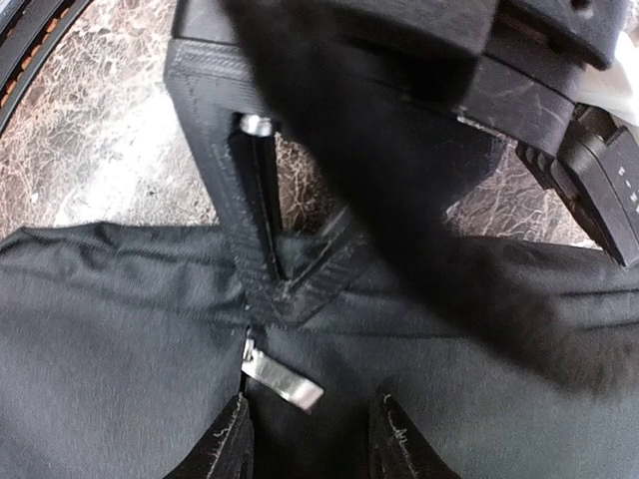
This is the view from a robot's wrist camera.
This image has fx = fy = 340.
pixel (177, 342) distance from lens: 11.6 centimetres
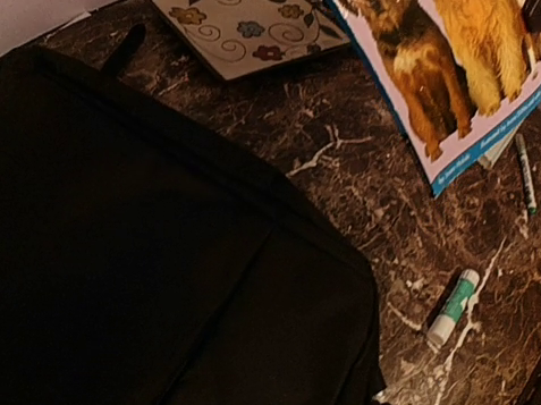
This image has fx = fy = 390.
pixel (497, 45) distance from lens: 19.5 centimetres
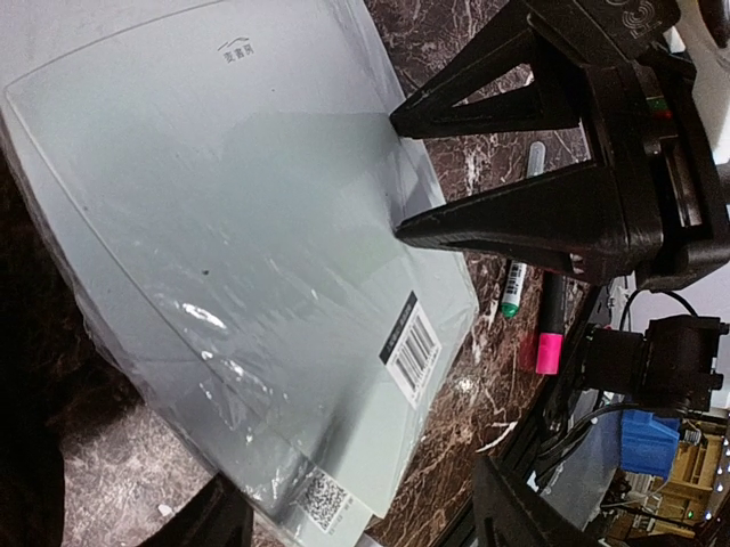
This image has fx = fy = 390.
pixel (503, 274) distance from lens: 24.8 centimetres
